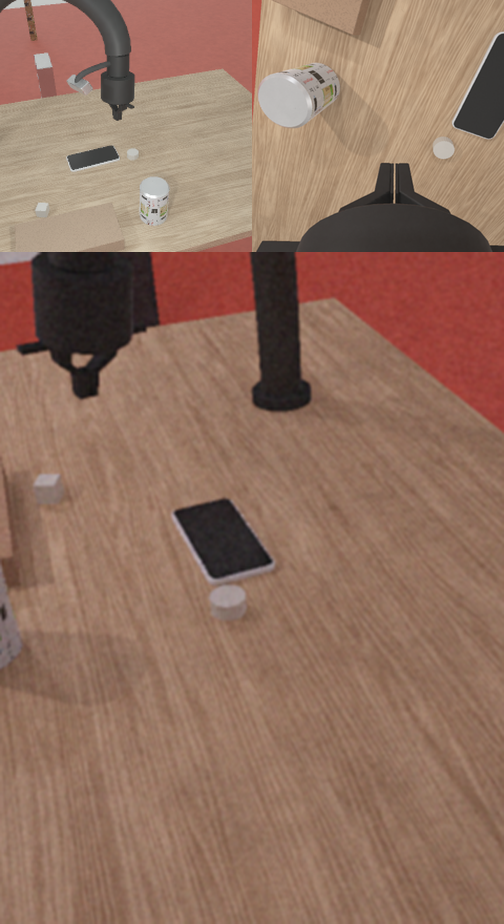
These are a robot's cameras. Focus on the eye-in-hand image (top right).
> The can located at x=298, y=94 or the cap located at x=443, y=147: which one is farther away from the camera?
The cap.
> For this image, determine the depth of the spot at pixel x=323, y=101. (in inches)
11.7 in.
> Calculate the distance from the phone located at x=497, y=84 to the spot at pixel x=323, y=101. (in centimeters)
26.5 cm.
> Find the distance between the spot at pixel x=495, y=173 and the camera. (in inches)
14.8 in.
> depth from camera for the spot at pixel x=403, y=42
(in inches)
12.3 in.
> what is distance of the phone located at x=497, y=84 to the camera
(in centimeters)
30.4 cm.
